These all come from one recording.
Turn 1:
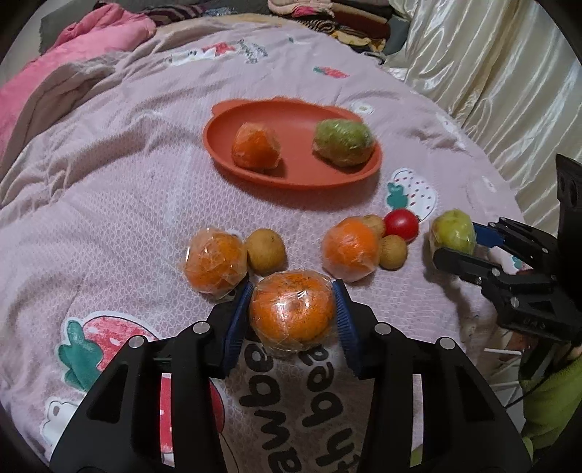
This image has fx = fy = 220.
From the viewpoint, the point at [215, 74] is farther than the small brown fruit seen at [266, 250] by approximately 12 cm.
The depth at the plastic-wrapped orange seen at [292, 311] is 9 cm.
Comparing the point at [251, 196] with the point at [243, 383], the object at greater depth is the point at [251, 196].
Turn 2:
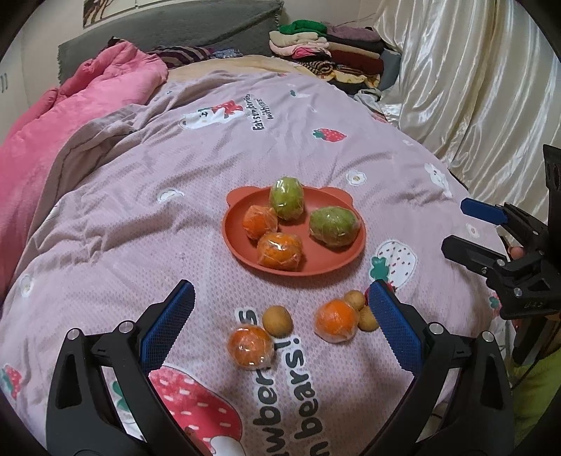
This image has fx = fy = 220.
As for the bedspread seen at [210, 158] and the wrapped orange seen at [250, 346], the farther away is the bedspread.
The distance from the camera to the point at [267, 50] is 147 cm.
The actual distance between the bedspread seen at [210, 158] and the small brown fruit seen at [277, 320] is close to 25 cm.
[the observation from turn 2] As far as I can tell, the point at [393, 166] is 35 cm from the camera.
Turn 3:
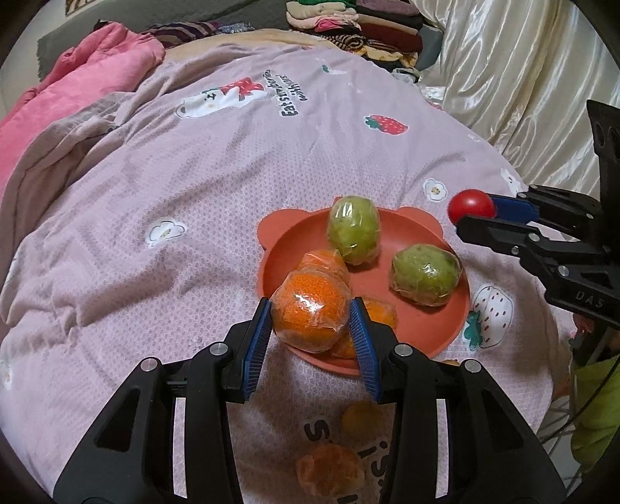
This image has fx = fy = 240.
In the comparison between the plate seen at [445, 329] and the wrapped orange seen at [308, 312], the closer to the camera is the wrapped orange.
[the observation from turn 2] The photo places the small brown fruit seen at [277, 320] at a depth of 17 cm.
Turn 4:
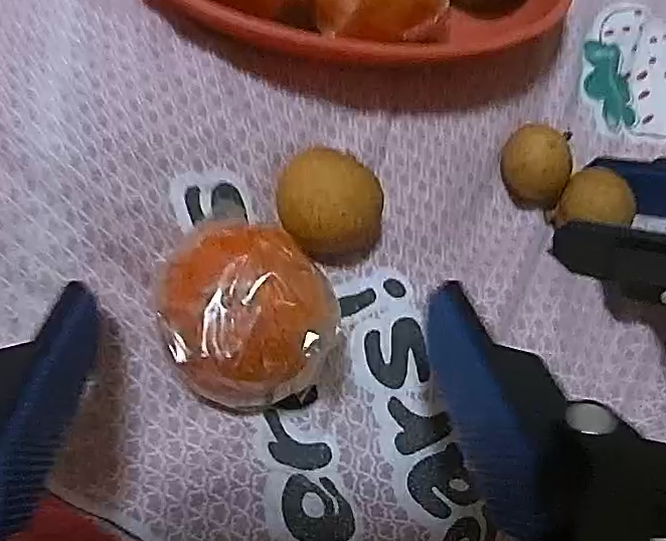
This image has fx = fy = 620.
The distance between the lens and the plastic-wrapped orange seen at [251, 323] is 12 cm.
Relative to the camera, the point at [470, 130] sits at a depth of 18 cm.
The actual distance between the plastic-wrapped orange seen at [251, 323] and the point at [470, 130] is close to 10 cm.
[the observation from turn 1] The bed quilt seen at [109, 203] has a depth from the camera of 13 cm.
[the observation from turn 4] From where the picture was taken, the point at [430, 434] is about 14 cm away.
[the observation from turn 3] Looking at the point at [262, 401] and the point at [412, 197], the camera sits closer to the point at [262, 401].
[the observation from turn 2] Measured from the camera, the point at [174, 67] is 103 cm away.
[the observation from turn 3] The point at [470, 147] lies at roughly 32 cm from the camera.
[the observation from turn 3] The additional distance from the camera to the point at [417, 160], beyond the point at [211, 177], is 7 cm.
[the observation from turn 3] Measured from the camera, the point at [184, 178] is 19 cm away.
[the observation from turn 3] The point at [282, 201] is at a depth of 20 cm.
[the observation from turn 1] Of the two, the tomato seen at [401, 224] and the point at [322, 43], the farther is the point at [322, 43].
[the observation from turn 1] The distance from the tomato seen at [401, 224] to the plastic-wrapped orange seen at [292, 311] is 12 cm.
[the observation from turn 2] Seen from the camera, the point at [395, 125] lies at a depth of 117 cm.
